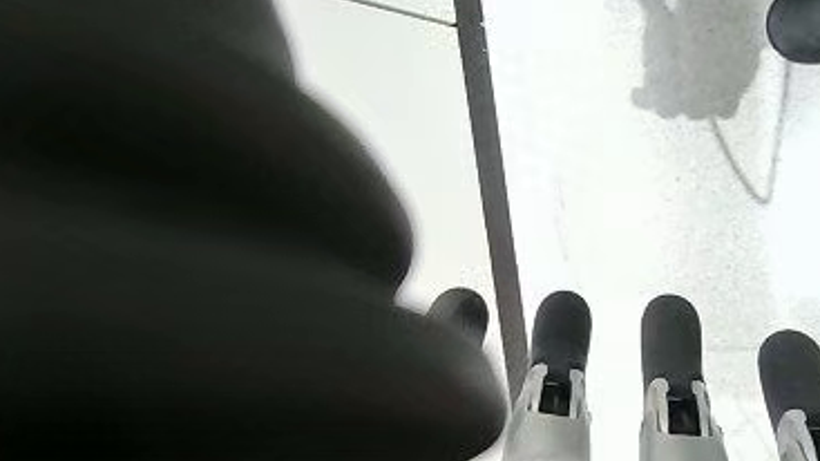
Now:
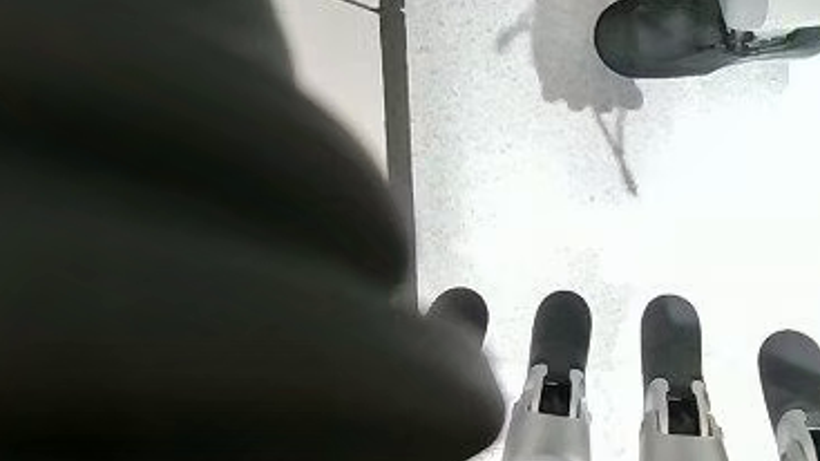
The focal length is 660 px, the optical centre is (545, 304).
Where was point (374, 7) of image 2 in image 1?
[451, 22]
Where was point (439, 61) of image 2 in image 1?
[518, 68]
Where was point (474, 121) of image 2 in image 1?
[556, 120]
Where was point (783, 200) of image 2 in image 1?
out of view
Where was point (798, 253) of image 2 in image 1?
out of view
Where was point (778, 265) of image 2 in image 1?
out of view
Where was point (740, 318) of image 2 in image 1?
out of view
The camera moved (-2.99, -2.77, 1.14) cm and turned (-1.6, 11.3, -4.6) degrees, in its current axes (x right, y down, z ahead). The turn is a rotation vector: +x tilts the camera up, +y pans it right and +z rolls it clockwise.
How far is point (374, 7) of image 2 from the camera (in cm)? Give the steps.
In image 1: (451, 22)
Lens distortion: small
Corrected for the turn = (451, 22) rotated by (1.6, -11.3, 4.6) degrees = (336, -26)
Disparity in x = 336 - 374 = -38 px
Pixels from centre = 336 - 545 = -209 px
Depth = (focal length × move right - pixels from centre × move ahead) / disparity = (660 × (-2.99) - (-209) × 1.14) / (-38) = (-1973.4 - (-238.26)) / (-38) = -1735.14 / (-38) = 45.7 cm
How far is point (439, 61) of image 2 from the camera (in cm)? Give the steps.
In image 1: (518, 68)
Lens distortion: small
Corrected for the turn = (518, 68) rotated by (1.6, -11.3, 4.6) degrees = (405, 34)
Disparity in x = 405 - 439 = -34 px
Pixels from centre = 405 - 545 = -140 px
Depth = (focal length × move right - pixels from centre × move ahead) / disparity = (660 × (-2.99) - (-140) × 1.14) / (-34) = (-1973.4 - (-159.6)) / (-34) = -1813.8 / (-34) = 53.3 cm
